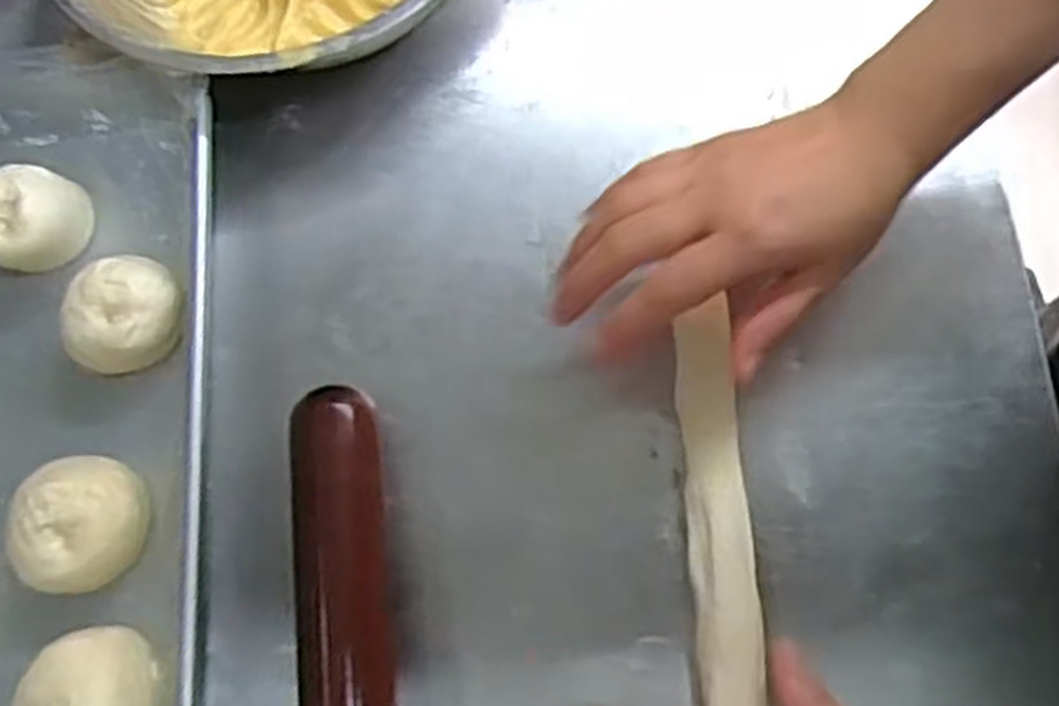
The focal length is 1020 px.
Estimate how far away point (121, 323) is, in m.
0.475
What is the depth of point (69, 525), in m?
0.440
